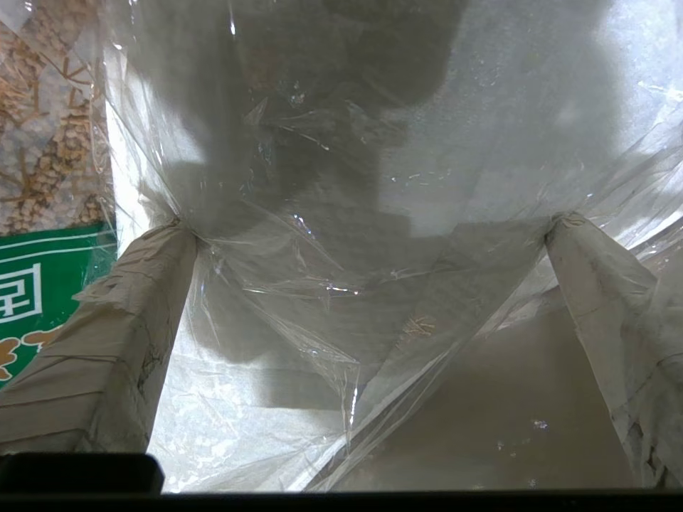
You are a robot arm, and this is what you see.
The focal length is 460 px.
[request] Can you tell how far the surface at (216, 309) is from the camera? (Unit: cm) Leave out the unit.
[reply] 15.5
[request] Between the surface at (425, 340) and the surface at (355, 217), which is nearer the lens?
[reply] surface at (355, 217)
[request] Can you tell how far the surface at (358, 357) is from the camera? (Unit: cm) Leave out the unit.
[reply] 16.3
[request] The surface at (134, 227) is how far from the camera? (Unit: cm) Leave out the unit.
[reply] 14.6
